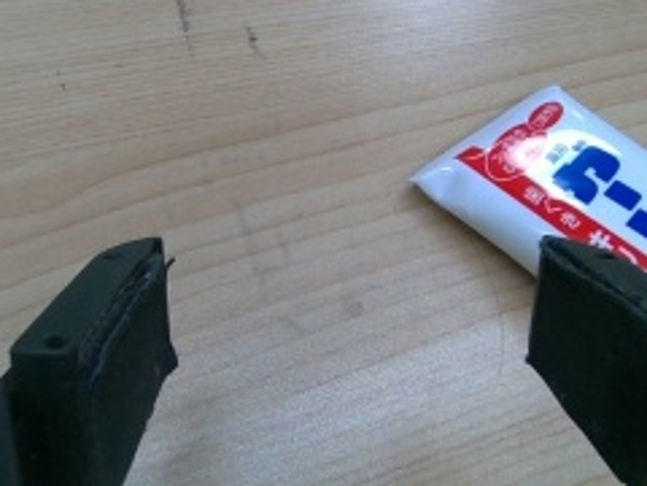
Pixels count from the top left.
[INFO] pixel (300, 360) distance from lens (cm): 14.5
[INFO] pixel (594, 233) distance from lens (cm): 14.6
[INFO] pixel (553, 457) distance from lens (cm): 14.0
